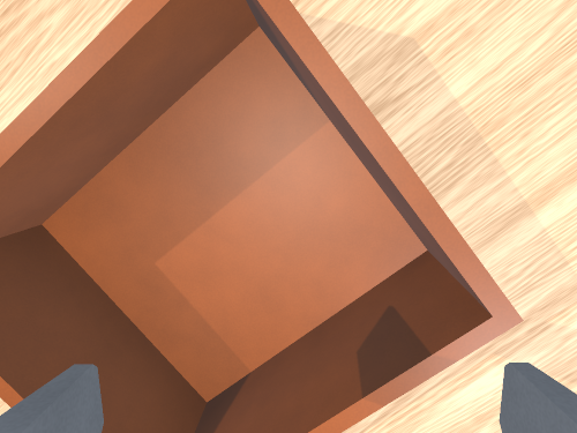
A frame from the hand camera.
How far off is the bin at (203,244) from whoever took this picture? Roughly is fine.
The depth is 20 cm.
What's the depth of the point at (157,286) in this frame? Roughly is fine.
Its depth is about 21 cm.
What's the distance to the point at (458,96) from the camera position? Roughly is fine.
18 cm from the camera.
How far is it from the point at (409,61) over to the bin at (203,244)? Roughly is fine.
It comes to 13 cm.
From where this photo was taken, how far away is the point at (409,61)? Roughly is fine.
18 cm.
Find the distance between the point at (381,87) and the camera. Roughly is fine.
About 18 cm from the camera.
Please report the distance between the lens and the point at (280,395). Roughly is fine.
Approximately 17 cm.
